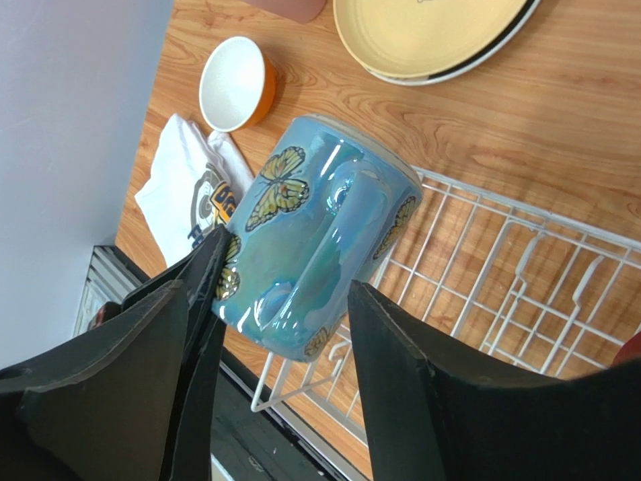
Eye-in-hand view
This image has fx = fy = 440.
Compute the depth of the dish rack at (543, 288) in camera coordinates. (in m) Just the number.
0.366
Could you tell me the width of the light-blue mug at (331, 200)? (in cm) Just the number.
7.3
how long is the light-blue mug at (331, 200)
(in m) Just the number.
0.105
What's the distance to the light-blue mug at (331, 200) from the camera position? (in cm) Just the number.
18.9
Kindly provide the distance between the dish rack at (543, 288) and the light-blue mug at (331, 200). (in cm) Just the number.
27.9
